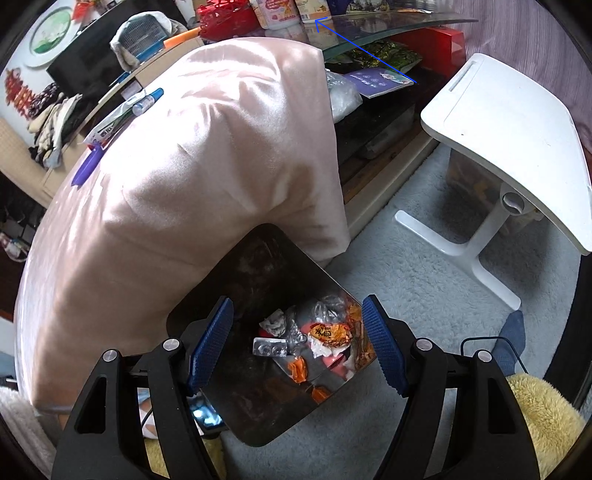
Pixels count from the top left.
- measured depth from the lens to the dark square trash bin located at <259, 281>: 38.9 cm.
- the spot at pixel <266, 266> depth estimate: 37.5 cm.
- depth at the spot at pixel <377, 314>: 9.4 cm.
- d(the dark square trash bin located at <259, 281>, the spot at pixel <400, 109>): 40.3 cm.
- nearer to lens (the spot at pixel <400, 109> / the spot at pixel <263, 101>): The spot at pixel <263, 101>.
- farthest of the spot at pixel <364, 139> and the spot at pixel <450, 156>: The spot at pixel <450, 156>.
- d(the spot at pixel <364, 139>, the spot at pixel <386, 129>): 14.7 cm.
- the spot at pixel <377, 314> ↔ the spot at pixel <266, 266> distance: 29.4 cm.
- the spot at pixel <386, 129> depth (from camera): 40.6 cm.
